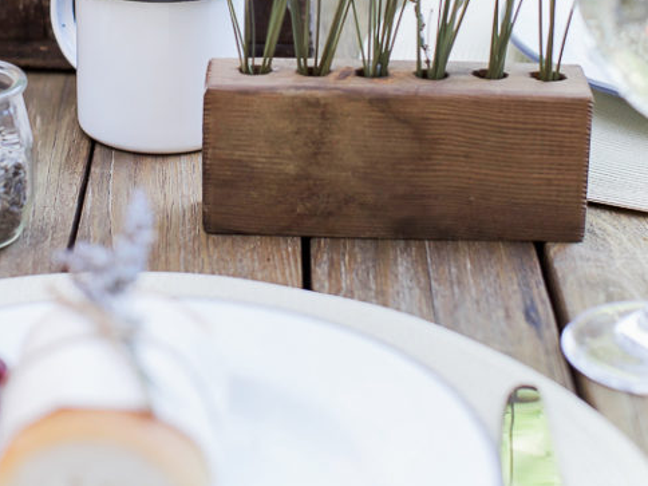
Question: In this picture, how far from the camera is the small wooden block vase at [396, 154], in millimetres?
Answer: 1021 millimetres

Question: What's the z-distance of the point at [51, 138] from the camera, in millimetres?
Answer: 1143 millimetres

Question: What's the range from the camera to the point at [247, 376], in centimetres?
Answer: 81 centimetres

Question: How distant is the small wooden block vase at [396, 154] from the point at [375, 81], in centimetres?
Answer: 4 centimetres

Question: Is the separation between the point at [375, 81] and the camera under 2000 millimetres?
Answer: Yep

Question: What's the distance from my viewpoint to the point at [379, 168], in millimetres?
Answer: 1022 millimetres

